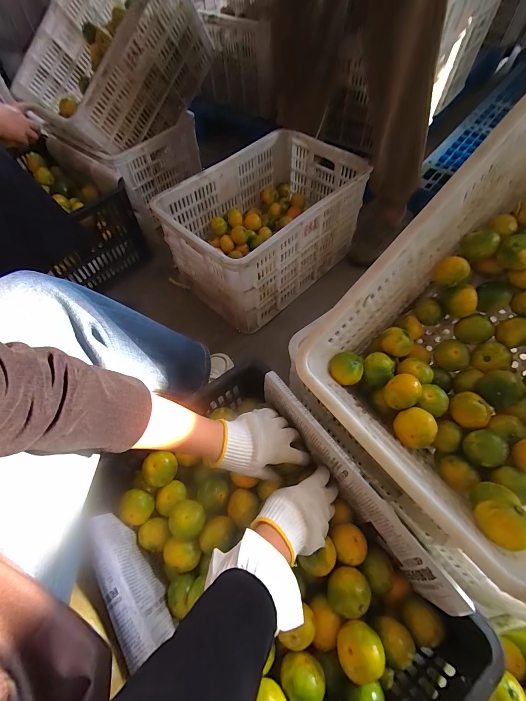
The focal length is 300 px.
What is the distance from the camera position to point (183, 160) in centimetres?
109.2

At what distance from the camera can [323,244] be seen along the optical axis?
2.943ft

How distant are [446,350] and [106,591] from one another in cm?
61.8

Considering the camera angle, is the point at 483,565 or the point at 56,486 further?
the point at 56,486

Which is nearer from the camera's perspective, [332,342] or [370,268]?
[370,268]

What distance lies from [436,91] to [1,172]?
1293 mm

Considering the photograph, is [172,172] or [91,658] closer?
[91,658]

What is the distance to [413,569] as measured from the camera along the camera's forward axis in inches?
15.44

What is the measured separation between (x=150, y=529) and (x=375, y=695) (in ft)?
1.193

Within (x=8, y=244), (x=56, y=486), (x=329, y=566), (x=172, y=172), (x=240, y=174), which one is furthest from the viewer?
(x=172, y=172)

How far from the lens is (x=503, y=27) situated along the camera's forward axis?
1414 mm

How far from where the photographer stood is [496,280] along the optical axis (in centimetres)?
52.0

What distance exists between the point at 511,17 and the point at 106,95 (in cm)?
184.0

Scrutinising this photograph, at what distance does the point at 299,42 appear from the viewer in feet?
2.523

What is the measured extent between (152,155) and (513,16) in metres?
1.787

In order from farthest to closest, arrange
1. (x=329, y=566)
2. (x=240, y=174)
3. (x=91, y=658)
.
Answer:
1. (x=240, y=174)
2. (x=329, y=566)
3. (x=91, y=658)

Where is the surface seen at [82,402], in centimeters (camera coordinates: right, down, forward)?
(-17.5, 5.0, 29.4)

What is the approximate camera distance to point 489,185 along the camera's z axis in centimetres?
42.8

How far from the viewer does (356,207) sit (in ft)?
2.929

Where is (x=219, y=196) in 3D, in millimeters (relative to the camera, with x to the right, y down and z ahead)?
(-133, -469, 927)

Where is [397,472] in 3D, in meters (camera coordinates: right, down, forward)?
(0.155, 0.140, 0.349)

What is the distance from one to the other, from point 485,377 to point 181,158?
1.144 m

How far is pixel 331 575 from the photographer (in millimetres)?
428
